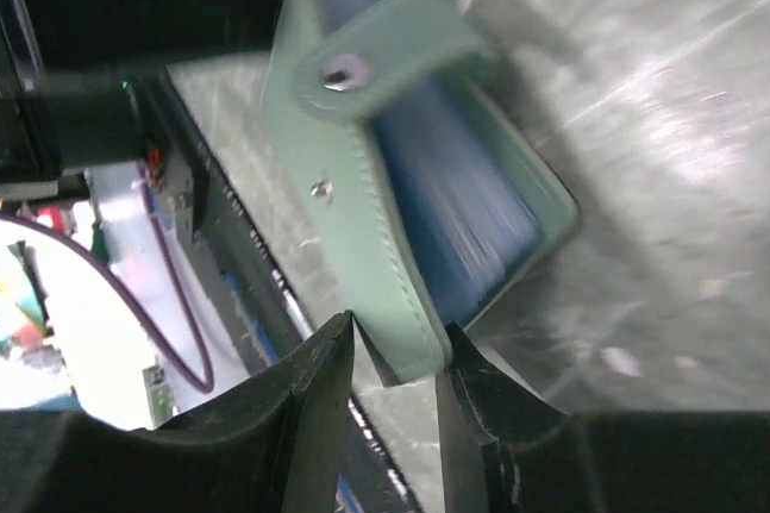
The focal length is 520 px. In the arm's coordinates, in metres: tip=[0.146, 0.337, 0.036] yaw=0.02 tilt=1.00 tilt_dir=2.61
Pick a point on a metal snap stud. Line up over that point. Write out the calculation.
Metal snap stud: at (348, 73)
Spot straight below the gripper: (450, 303)
Error right in the image ≈ 0.010 m (measured parallel to the ground, though from here the point appears left of the landing spot)
Error up in the image ≈ 0.070 m
Image right, in the arm's axes = (cos(yaw), sin(yaw)) = (cos(0.02), sin(0.02)) = (1.000, 0.020)
Image up, in the arm's axes = (-sin(yaw), cos(yaw)) = (-0.020, 1.000)
Move = error right × image right + error up × image up = 0.010 × (1.000, 0.020) + 0.070 × (-0.020, 1.000) = (0.009, 0.070) m
Target = tip + move = (0.146, 0.337) + (0.009, 0.070) = (0.155, 0.407) m
Length of the move = √(0.009² + 0.070²) = 0.071 m
Lined up already (within 0.02 m)? 0.071 ≥ 0.02, so no
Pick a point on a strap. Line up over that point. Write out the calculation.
Strap: at (411, 37)
Spot straight below the gripper: (450, 303)
Error right in the image ≈ 0.015 m (measured parallel to the ground, though from here the point appears left of the landing spot)
Error up in the image ≈ 0.077 m
Image right, in the arm's axes = (cos(yaw), sin(yaw)) = (cos(0.02), sin(0.02)) = (1.000, 0.020)
Image up, in the arm's axes = (-sin(yaw), cos(yaw)) = (-0.020, 1.000)
Move = error right × image right + error up × image up = 0.015 × (1.000, 0.020) + 0.077 × (-0.020, 1.000) = (0.013, 0.077) m
Target = tip + move = (0.146, 0.337) + (0.013, 0.077) = (0.159, 0.414) m
Length of the move = √(0.013² + 0.077²) = 0.078 m
Lined up already (within 0.02 m)? 0.078 ≥ 0.02, so no
